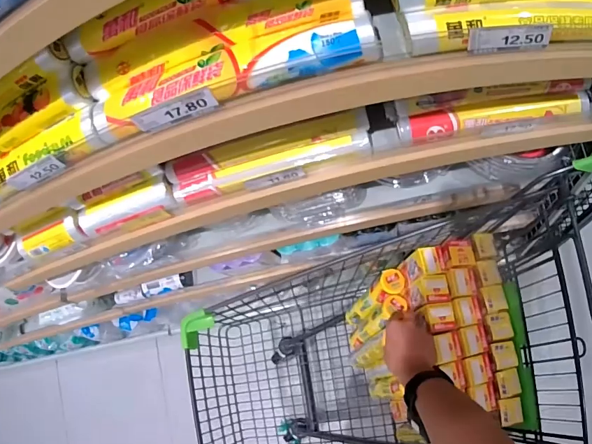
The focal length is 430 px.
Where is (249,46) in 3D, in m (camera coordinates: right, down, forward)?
(-0.048, -0.177, 0.408)

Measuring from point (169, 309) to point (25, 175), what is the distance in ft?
3.122

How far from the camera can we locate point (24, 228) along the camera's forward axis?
703 millimetres

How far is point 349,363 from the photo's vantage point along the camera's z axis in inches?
38.35

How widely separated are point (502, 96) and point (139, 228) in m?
0.612

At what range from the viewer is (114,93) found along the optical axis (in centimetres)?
44.3

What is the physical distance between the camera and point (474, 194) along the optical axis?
2.657 ft

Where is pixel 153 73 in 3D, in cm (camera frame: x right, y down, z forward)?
(-15.4, -16.6, 43.4)

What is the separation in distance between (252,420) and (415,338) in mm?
537

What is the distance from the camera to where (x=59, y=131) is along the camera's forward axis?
1.484 ft

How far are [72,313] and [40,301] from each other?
0.549 feet

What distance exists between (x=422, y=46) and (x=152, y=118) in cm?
27.9

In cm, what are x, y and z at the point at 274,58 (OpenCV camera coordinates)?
(-2.3, -15.9, 39.8)

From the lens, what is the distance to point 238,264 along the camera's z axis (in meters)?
1.042

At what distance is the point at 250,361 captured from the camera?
3.329 ft

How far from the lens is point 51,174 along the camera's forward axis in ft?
1.593

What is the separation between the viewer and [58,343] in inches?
57.21
